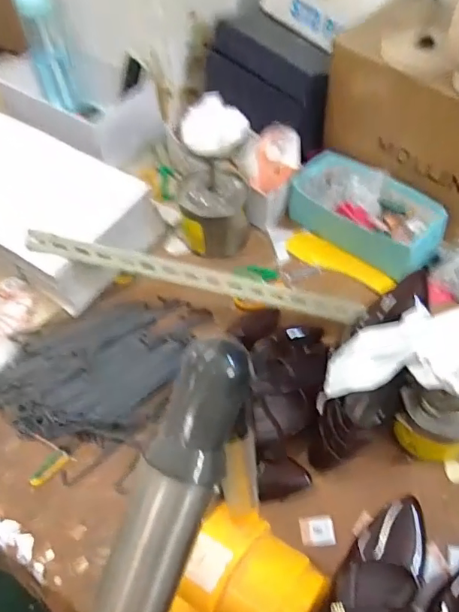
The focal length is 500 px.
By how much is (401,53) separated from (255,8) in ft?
1.412

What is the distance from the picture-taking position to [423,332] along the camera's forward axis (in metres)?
0.664

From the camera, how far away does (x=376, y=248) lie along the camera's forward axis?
0.986m

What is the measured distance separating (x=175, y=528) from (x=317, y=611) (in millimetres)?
289

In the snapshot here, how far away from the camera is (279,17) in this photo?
1.219 metres

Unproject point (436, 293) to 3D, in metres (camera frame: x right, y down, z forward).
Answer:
(0.402, -0.011, 0.974)

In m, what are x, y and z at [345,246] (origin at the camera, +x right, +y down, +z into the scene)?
(0.235, -0.101, 1.045)

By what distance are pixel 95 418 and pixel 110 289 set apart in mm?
278

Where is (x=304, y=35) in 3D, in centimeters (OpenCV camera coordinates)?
(16.7, -52.9, 121.0)

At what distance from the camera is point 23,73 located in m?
1.366

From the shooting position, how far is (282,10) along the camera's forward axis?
3.959 ft

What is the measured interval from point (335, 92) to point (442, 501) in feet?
2.593

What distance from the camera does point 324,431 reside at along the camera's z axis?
2.347 feet

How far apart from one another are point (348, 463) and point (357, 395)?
0.399 feet

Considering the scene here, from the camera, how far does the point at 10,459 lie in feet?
2.629

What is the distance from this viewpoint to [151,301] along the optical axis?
101.8cm

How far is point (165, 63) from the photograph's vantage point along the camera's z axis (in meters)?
1.217

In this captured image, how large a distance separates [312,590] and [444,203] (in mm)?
786
